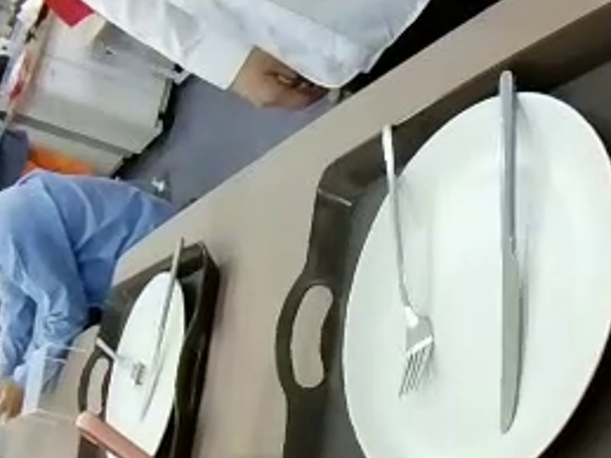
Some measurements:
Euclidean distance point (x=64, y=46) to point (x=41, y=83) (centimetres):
22
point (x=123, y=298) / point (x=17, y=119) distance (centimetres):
303
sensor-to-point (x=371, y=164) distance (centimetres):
69
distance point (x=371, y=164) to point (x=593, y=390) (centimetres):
31
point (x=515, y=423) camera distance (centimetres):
46
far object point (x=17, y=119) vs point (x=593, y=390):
point (x=17, y=119)
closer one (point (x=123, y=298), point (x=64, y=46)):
point (x=123, y=298)
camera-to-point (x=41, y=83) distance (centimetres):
390
